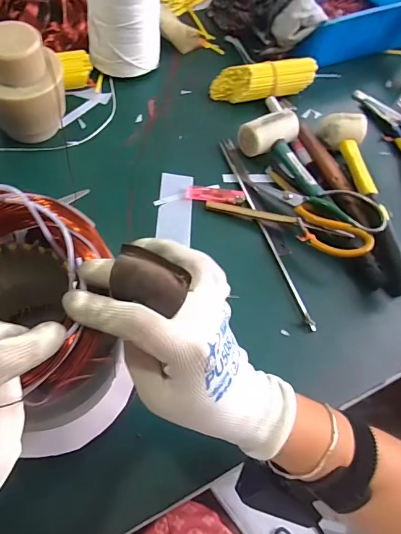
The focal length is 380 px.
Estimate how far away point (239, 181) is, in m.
0.49
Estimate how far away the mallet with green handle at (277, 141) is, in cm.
50.9
